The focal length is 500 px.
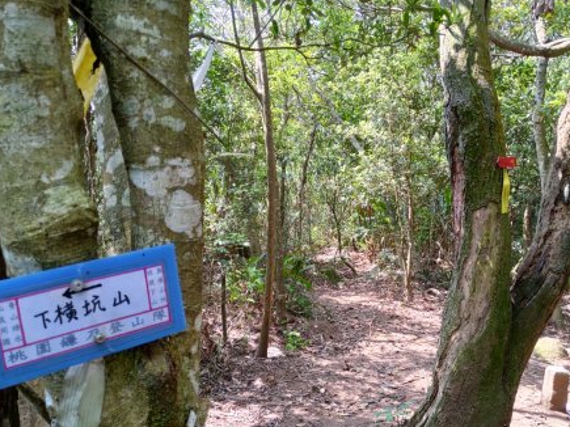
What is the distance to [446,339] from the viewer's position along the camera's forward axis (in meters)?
2.94

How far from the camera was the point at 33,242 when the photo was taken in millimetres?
874

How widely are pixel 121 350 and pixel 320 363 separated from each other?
15.3 ft

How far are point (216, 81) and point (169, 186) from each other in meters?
5.84

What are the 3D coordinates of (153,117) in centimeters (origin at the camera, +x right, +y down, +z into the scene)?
(-26, -19, 104)

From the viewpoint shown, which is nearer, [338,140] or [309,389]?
[309,389]

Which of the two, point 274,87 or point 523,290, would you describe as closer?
point 523,290

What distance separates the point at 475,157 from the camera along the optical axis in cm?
285

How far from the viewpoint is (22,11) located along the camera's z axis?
886 mm

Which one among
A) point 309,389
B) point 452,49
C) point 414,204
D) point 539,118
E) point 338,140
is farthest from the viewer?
point 338,140

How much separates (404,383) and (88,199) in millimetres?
4448

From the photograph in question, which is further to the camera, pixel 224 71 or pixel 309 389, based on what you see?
pixel 224 71

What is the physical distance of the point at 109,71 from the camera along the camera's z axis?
3.42 ft

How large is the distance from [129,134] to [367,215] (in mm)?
9071

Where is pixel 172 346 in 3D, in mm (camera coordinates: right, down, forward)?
(-225, 268, 1025)

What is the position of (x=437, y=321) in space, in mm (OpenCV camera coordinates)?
(2165, 1540, 6942)

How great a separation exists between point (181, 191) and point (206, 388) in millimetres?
3936

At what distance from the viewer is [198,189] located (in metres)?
1.11

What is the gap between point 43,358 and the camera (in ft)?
2.87

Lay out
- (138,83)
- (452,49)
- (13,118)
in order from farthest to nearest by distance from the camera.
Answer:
(452,49) → (138,83) → (13,118)

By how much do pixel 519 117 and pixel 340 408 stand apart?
552 cm

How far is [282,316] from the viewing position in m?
6.25

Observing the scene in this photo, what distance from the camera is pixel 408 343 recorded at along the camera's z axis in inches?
236
